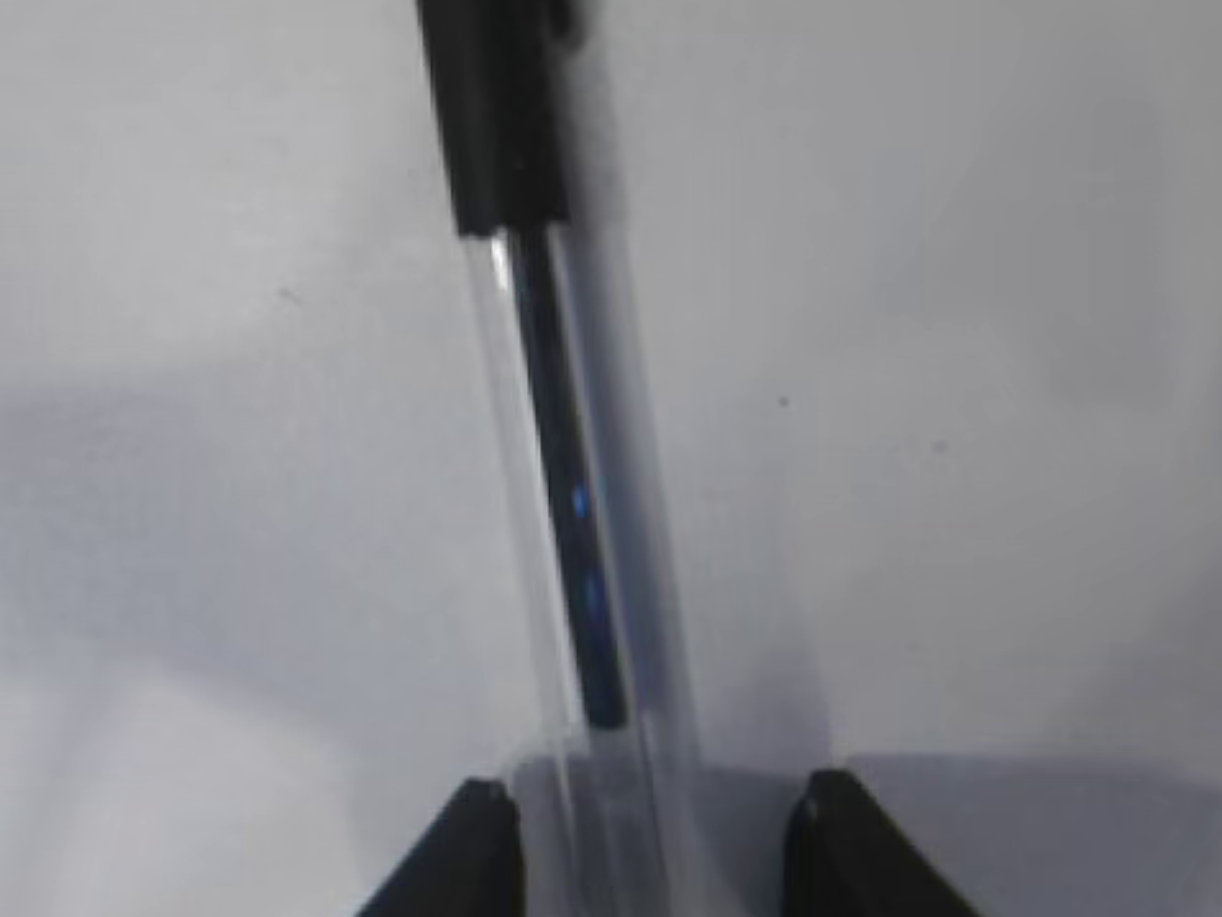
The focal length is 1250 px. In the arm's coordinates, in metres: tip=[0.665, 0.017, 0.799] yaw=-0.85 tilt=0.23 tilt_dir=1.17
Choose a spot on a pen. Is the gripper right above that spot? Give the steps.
Pen: pixel (575, 534)
Going straight down, the gripper lands at: (647, 811)
Gap right in the image ≈ -0.007 m
Gap up in the image ≈ 0.027 m
Image right, in the arm's axes = (cos(yaw), sin(yaw)) = (cos(-0.85), sin(-0.85)) = (0.660, -0.751)
Image up, in the arm's axes = (-sin(yaw), cos(yaw)) = (0.751, 0.660)
Move = gap right × image right + gap up × image up = -0.007 × (0.660, -0.751) + 0.027 × (0.751, 0.660) = (0.016, 0.023) m
Target = tip + move = (0.665, 0.017) + (0.016, 0.023) = (0.681, 0.040) m
Distance to move = √(0.016² + 0.023²) = 0.028 m
Lined up (within 0.02 m)? 0.028 ≥ 0.02, so no
